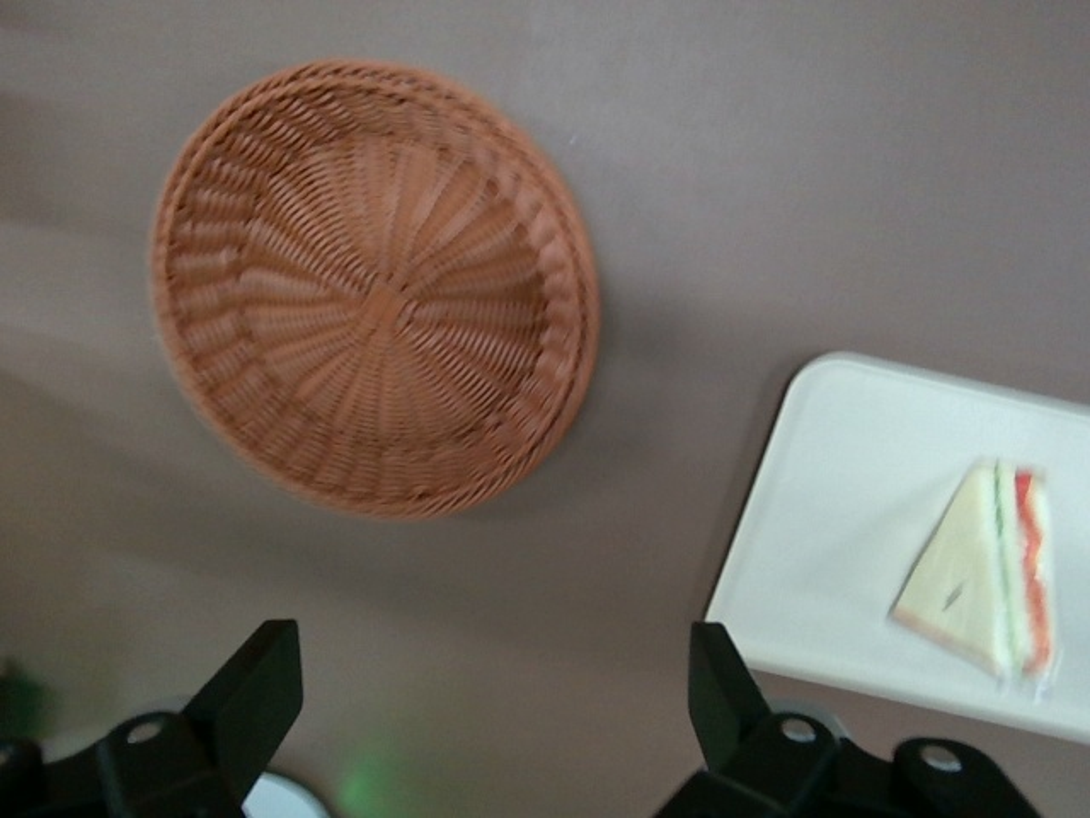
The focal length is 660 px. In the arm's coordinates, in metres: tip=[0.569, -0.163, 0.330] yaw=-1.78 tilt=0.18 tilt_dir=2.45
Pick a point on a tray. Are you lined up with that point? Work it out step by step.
Tray: at (852, 513)
Going straight down, the gripper lands at: (563, 361)
Offset right in the image ≈ 0.218 m
Offset up in the image ≈ -0.131 m
Image right, in the arm's axes = (cos(yaw), sin(yaw)) = (cos(-1.78), sin(-1.78)) = (-0.208, -0.978)
Image up, in the arm's axes = (-sin(yaw), cos(yaw)) = (0.978, -0.208)
Move = offset right × image right + offset up × image up = 0.218 × (-0.208, -0.978) + (-0.131) × (0.978, -0.208) = (-0.173, -0.186) m
New position = tip + move = (0.569, -0.163) + (-0.173, -0.186) = (0.396, -0.349) m
Distance to move = √((-0.173)² + (-0.186)²) = 0.254 m
Lined up (within 0.02 m)? 0.254 ≥ 0.02, so no
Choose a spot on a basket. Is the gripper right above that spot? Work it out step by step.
Basket: at (377, 290)
Going straight down, the gripper lands at: (563, 361)
Offset right in the image ≈ -0.131 m
Offset up in the image ≈ 0.041 m
Image right, in the arm's axes = (cos(yaw), sin(yaw)) = (cos(-1.78), sin(-1.78)) = (-0.208, -0.978)
Image up, in the arm's axes = (-sin(yaw), cos(yaw)) = (0.978, -0.208)
Move = offset right × image right + offset up × image up = -0.131 × (-0.208, -0.978) + 0.041 × (0.978, -0.208) = (0.067, 0.120) m
New position = tip + move = (0.569, -0.163) + (0.067, 0.120) = (0.636, -0.043) m
Distance to move = √(0.067² + 0.120²) = 0.137 m
Lined up (within 0.02 m)? 0.137 ≥ 0.02, so no
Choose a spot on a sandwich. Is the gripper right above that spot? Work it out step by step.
Sandwich: at (988, 571)
Going straight down, the gripper lands at: (563, 361)
Offset right in the image ≈ 0.289 m
Offset up in the image ≈ -0.141 m
Image right, in the arm's axes = (cos(yaw), sin(yaw)) = (cos(-1.78), sin(-1.78)) = (-0.208, -0.978)
Image up, in the arm's axes = (-sin(yaw), cos(yaw)) = (0.978, -0.208)
Move = offset right × image right + offset up × image up = 0.289 × (-0.208, -0.978) + (-0.141) × (0.978, -0.208) = (-0.198, -0.253) m
New position = tip + move = (0.569, -0.163) + (-0.198, -0.253) = (0.371, -0.416) m
Distance to move = √((-0.198)² + (-0.253)²) = 0.321 m
Lined up (within 0.02 m)? 0.321 ≥ 0.02, so no
